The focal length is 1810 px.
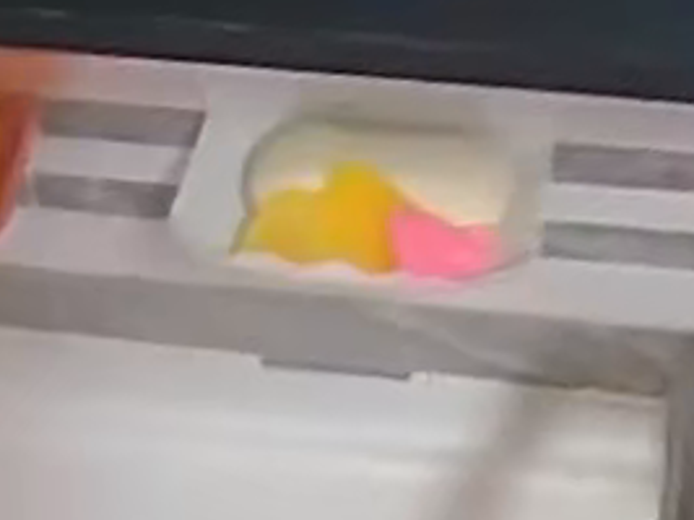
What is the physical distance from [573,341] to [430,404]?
0.234 ft

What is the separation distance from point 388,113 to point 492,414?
0.561 feet

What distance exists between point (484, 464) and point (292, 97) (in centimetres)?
19.7

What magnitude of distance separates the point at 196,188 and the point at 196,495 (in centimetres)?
17.1

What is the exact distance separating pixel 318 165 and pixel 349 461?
0.174 meters

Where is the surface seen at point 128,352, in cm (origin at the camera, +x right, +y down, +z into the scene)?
(-9.5, 4.0, 78.9)

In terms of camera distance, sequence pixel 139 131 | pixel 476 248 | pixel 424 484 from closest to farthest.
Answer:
pixel 476 248
pixel 139 131
pixel 424 484

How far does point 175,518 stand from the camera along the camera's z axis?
0.764 meters

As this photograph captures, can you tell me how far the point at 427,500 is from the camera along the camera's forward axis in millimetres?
768

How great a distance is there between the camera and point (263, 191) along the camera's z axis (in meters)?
0.649

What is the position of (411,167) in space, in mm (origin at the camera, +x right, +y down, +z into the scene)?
(23, -33, 647)

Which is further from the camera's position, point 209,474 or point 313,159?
point 209,474

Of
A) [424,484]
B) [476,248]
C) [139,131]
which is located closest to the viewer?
[476,248]

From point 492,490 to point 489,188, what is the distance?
17.6 centimetres

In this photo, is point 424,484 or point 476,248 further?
point 424,484

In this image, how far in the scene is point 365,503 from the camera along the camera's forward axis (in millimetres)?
769

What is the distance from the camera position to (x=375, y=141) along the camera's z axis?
652 mm

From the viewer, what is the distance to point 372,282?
2.009 ft

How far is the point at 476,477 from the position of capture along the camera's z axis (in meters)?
0.769

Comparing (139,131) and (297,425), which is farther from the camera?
(297,425)

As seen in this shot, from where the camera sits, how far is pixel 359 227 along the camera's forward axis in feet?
2.062

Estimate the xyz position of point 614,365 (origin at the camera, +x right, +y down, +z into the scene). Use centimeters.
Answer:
(11.0, 4.3, 74.8)

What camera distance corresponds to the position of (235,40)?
0.524 meters
